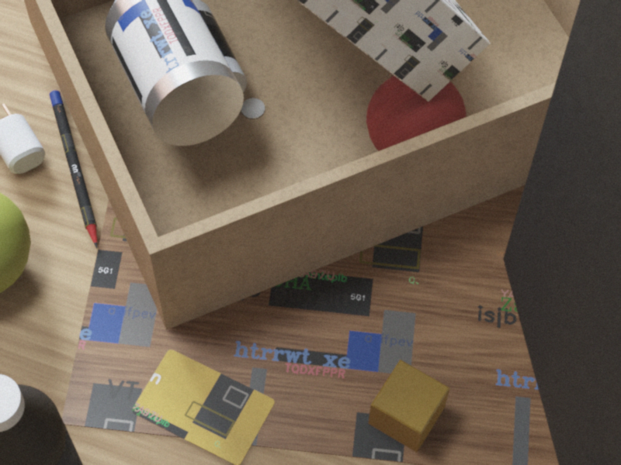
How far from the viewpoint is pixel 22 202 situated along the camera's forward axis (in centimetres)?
101.3

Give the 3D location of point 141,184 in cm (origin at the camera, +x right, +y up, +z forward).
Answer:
(-12.8, 3.6, 101.6)

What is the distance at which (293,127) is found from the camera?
1041 millimetres

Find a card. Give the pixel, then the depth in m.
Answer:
(203, 407), 0.935 m

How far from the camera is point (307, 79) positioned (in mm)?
1062

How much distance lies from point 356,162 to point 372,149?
143 millimetres

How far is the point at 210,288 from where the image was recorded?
0.938 metres

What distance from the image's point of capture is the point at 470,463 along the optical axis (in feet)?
3.014

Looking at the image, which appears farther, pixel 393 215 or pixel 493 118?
pixel 393 215

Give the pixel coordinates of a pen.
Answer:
(74, 165)

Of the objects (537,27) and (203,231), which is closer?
(203,231)

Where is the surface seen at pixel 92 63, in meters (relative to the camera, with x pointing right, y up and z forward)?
(-0.173, 0.135, 1.068)

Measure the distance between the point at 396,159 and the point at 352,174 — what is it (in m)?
0.032

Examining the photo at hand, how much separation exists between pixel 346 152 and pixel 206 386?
0.217 metres

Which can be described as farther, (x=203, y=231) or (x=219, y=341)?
(x=219, y=341)

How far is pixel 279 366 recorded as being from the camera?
951 mm

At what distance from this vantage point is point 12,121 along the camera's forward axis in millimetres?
1017

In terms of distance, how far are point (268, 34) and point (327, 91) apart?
0.237ft

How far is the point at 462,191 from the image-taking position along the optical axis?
3.226 feet
